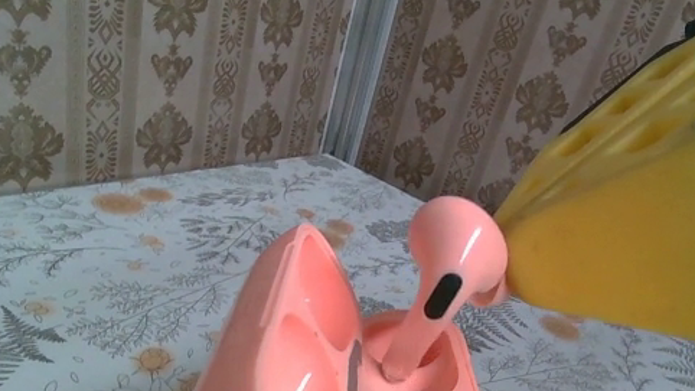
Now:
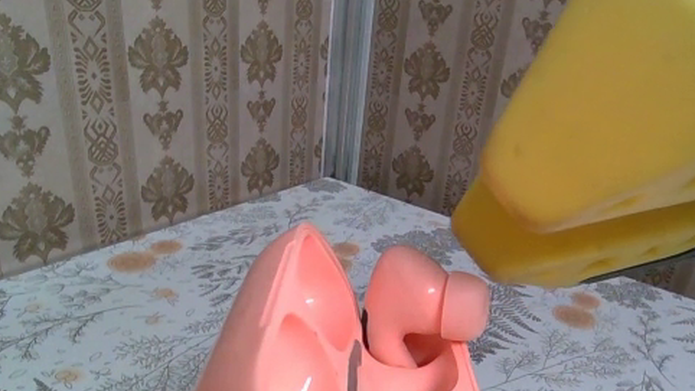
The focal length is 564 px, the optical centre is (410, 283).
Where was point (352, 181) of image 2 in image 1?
[351, 161]
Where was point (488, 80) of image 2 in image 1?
[504, 82]
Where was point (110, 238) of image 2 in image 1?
[96, 177]
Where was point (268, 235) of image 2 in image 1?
[263, 201]
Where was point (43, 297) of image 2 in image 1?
[20, 225]
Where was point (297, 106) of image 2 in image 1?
[308, 76]
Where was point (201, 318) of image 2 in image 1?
[185, 271]
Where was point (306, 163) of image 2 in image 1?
[307, 136]
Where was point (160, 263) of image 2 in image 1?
[148, 210]
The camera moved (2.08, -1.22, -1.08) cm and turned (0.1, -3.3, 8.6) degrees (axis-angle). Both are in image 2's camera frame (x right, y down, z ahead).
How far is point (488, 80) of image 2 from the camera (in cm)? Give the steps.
Match in image 1: (504, 82)
Lens distortion: small
Corrected for the turn = (504, 82) rotated by (-0.1, 3.3, -8.6) degrees = (506, 67)
Disparity in x = 506 - 488 = 18 px
Pixels from centre = 506 - 410 = 96 px
Depth = (focal length × move right - pixels from centre × move ahead) / disparity = (564 × 2.08 - 96 × (-1.08)) / 18 = (1173.12 - (-103.68)) / 18 = 1276.8 / 18 = 70.9 cm
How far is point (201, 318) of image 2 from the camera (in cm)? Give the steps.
Match in image 1: (185, 271)
Lens distortion: small
Corrected for the turn = (185, 271) rotated by (-0.1, 3.3, -8.6) degrees = (223, 303)
Disparity in x = 223 - 201 = 22 px
Pixels from centre = 223 - 410 = -187 px
Depth = (focal length × move right - pixels from centre × move ahead) / disparity = (564 × 2.08 - (-187) × (-1.08)) / 22 = (1173.12 - 201.96) / 22 = 971.16 / 22 = 44.1 cm
